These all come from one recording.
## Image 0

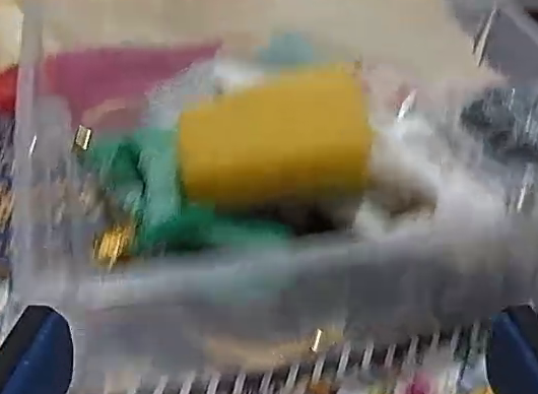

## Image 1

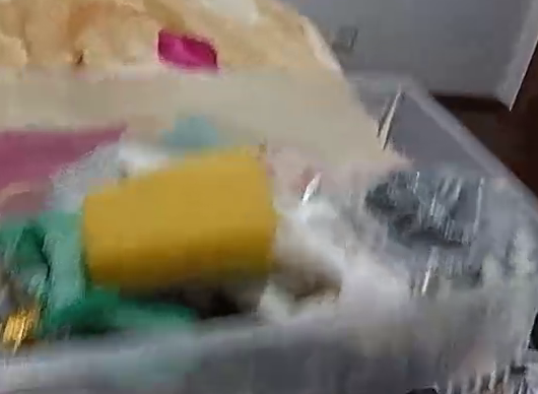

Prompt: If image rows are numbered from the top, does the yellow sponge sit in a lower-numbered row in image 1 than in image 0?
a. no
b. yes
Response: a

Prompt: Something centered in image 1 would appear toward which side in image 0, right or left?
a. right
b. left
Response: a

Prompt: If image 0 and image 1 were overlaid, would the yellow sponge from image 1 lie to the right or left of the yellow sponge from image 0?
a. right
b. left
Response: b

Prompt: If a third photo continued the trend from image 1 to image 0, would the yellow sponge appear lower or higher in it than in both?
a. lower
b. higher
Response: b

